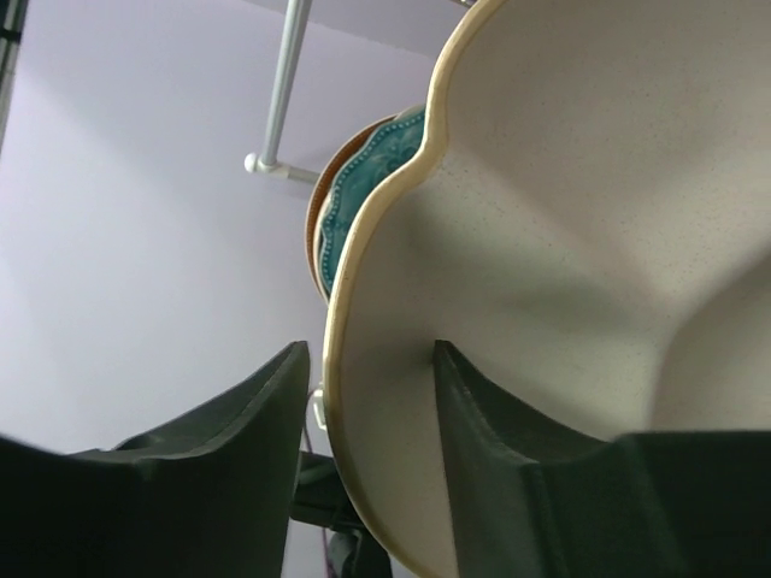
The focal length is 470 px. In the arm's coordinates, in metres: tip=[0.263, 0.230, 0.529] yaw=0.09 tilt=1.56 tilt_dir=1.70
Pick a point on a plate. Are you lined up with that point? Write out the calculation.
Plate: at (571, 229)
Spot straight below the gripper: (399, 359)
Gap right in the picture ≈ 0.038 m
Gap up in the picture ≈ 0.040 m
Picture right, in the arm's axes = (cos(yaw), sin(yaw)) = (cos(0.09), sin(0.09)) = (0.996, 0.090)
Picture up, in the arm's axes = (-sin(yaw), cos(yaw)) = (-0.090, 0.996)
Move = gap right * picture right + gap up * picture up = 0.038 * (0.996, 0.090) + 0.040 * (-0.090, 0.996) = (0.034, 0.043) m
Goal = tip + move = (0.263, 0.230) + (0.034, 0.043) = (0.297, 0.273) m
Distance to move = sqrt(0.034^2 + 0.043^2) = 0.055 m
Lined up (within 0.02 m)? 0.055 >= 0.02, so no
